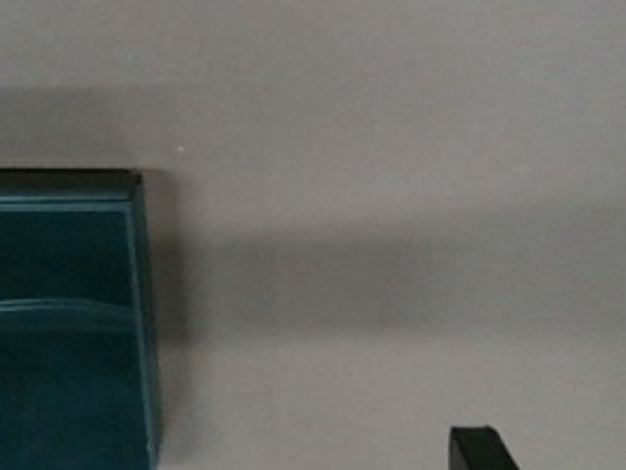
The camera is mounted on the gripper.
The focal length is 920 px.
(1) How far away from the viewer does the point at (285, 46) sit in cm? Round it. Digits only.
Solution: 20
(2) camera to the point at (141, 148) distance pls
Give it in cm. Round it. Digits only.
Solution: 21
(3) What's the camera depth reading for the point at (39, 328) in cm? Round it. Digits only.
Solution: 21
(4) How far is the point at (330, 60) from where the picture was taken in cm? Round it. Digits only.
Solution: 20
(5) What's the camera depth reading for the point at (69, 200) in cm? Round it. Digits only.
Solution: 20
(6) How far away does the point at (318, 46) sit from the point where this was shot in cm? Round it. Digits only.
Solution: 20
(7) What depth would a depth sensor at the camera report for the point at (96, 383) in cm? Round it. Digits only.
Solution: 22
